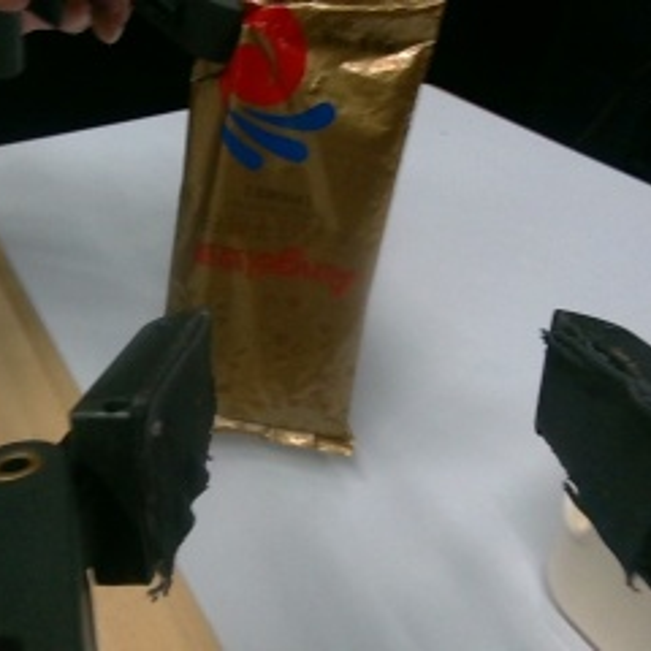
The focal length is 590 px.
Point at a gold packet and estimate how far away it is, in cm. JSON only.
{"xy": [302, 107], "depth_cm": 19.8}
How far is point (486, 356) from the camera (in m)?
0.348
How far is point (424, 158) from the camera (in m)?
0.547
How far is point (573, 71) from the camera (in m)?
1.515
